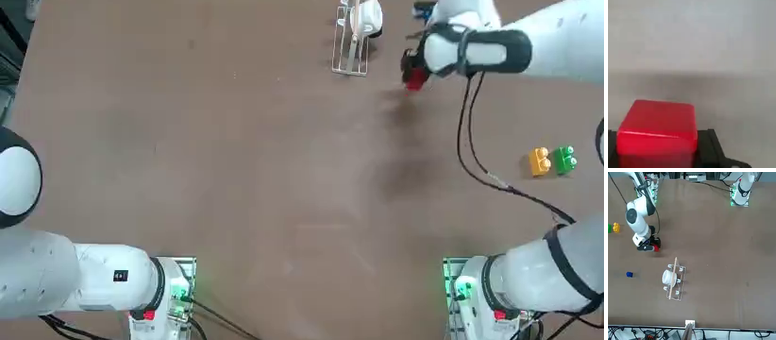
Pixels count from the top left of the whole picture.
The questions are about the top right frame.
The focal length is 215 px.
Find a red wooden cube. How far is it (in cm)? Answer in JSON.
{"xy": [656, 142], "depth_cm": 11.7}
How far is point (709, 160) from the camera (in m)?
0.106
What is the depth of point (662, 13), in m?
0.268
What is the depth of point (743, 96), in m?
0.272
